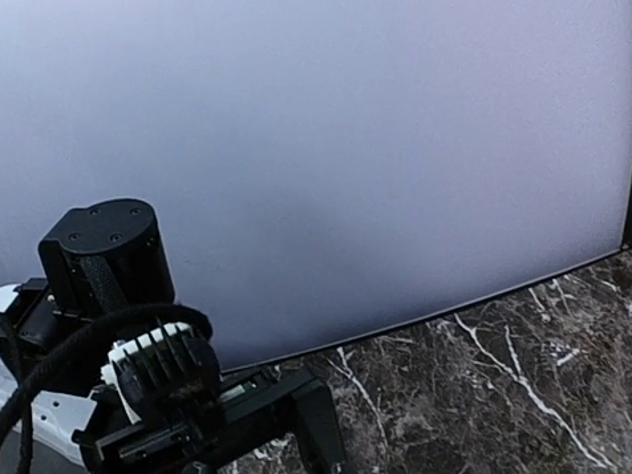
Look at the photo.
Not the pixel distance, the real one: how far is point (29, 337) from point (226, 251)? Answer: 11.9 inches
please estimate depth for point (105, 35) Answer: 15.2 inches
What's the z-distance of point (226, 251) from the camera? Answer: 21.1 inches
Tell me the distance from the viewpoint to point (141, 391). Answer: 6.0 inches
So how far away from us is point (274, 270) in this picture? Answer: 22.2 inches
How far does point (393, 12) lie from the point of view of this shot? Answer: 17.1 inches
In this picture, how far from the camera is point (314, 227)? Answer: 21.4 inches
